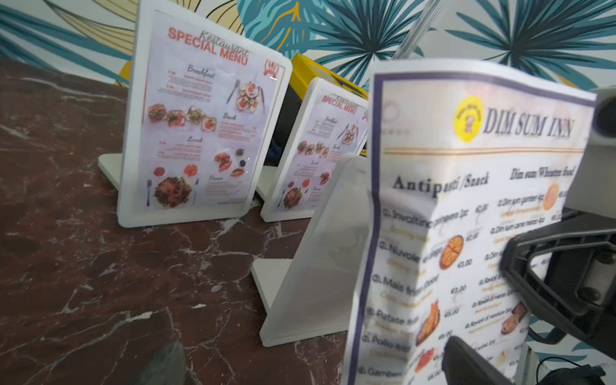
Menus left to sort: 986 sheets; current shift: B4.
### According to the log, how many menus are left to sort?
986 sheets

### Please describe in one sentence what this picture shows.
A gripper holds a printed menu sheet above a dark reddish-brown surface on which white stands are placed, some displaying menus, in front of a wall with a leafy design.

### How far does the camera sit from the empty stand near (317,258) in inches? Roughly is fine. Leave out the unit.
10

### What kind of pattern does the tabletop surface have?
Marble-like, with pale veins

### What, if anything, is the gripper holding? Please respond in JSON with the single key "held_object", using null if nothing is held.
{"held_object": "paper menu"}

